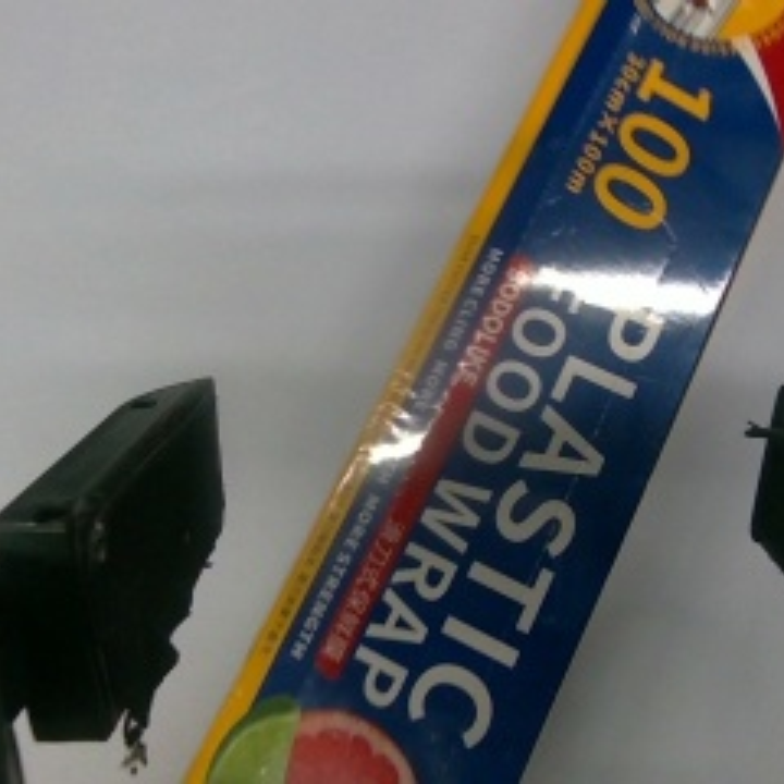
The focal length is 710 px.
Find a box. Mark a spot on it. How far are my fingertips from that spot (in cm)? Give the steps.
Where the fingertips would meet: at (473, 432), depth ≈ 11.2 cm
Box: at (409, 658), depth ≈ 12.4 cm
Ahead = object depth - fingertip depth = 12.4 - 11.2 = 1.2 cm
Right of the fingertips ≈ -1.0 cm
Down from the fingertips ≈ 4.0 cm
Straight-line distance = sqrt(ahead^2 + right^2 + down^2) = sqrt(1.2^2 + (-1.0)^2 + 4.0^2) = 4.3 cm
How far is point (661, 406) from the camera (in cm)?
13.2
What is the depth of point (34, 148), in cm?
22.3
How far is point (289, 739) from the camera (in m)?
0.12
